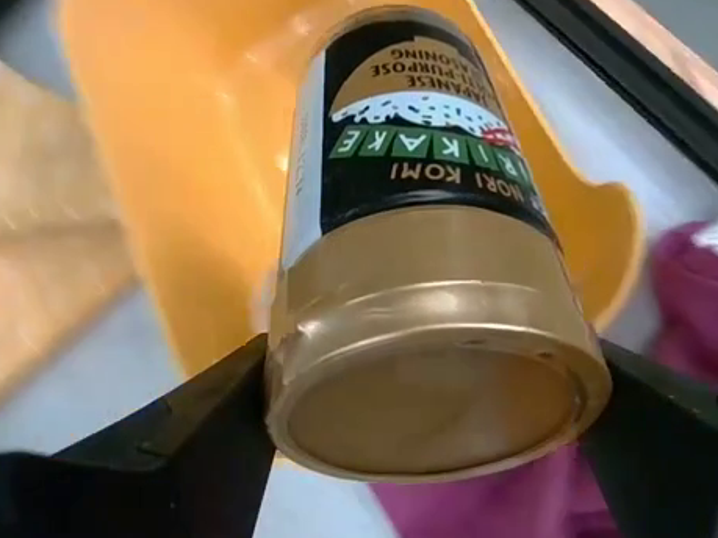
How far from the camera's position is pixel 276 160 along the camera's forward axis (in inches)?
12.62

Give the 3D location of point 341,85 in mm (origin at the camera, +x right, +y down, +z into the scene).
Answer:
(-4, -40, 110)

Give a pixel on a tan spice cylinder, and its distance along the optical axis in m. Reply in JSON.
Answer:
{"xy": [416, 251], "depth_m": 0.076}

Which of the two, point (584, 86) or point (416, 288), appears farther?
point (584, 86)

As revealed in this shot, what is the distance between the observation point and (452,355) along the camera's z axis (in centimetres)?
7.5

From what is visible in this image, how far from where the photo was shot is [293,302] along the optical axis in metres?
0.083

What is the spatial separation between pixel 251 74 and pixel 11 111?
0.181m

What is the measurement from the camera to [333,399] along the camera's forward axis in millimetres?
81

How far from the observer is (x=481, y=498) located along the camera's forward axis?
0.759 feet

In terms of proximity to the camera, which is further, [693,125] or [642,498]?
[693,125]

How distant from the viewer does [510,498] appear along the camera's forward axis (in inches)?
8.77

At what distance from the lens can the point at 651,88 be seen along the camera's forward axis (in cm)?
26.6

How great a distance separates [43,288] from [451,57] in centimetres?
36.2

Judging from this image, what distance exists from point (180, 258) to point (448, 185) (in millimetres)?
187

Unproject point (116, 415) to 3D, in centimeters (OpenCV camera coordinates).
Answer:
(-17.1, 10.3, 36.2)

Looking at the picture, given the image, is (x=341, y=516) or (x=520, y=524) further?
(x=341, y=516)

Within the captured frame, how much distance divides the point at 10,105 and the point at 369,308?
16.01 inches

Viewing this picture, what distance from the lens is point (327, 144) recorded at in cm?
10.0
